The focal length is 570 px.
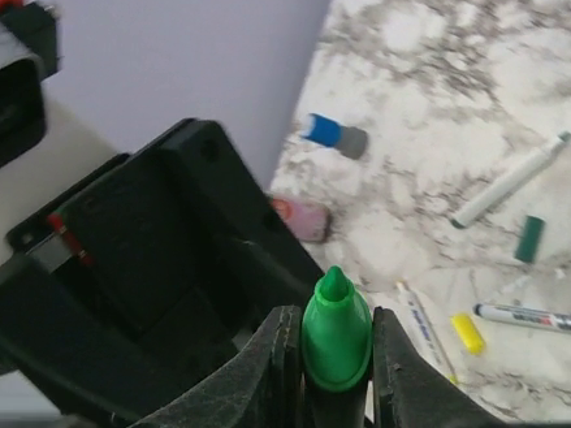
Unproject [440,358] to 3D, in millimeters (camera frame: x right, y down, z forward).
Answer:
(116, 108, 408)

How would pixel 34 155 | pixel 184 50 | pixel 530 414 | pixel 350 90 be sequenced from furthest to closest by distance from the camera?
pixel 184 50, pixel 350 90, pixel 530 414, pixel 34 155

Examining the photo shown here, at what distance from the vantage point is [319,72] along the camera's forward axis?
0.73 metres

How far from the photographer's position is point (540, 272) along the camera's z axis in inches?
13.92

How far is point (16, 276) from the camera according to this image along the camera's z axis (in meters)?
0.16

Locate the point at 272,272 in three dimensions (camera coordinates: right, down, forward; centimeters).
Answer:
(-0.4, 2.0, 19.8)

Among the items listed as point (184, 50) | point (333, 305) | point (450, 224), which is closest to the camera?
point (333, 305)

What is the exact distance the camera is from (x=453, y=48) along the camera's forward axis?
49.8cm

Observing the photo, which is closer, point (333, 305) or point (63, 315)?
point (333, 305)

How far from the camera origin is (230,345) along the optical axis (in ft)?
0.73

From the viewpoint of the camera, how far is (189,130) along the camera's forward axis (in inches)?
7.91

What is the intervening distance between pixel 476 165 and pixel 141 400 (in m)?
0.34

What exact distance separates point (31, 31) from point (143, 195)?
5.9 cm

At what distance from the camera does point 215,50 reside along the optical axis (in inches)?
30.29

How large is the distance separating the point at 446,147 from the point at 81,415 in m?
0.37

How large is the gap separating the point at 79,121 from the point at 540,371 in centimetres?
29.5

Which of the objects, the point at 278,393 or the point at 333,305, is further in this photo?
the point at 333,305

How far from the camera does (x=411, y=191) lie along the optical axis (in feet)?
1.64

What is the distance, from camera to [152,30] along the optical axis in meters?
0.74

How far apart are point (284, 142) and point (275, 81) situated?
0.282ft

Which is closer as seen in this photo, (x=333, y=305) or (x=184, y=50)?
(x=333, y=305)

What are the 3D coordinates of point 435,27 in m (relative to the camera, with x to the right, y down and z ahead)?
(0.143, -0.176, 0.532)

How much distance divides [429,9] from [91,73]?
1.345ft
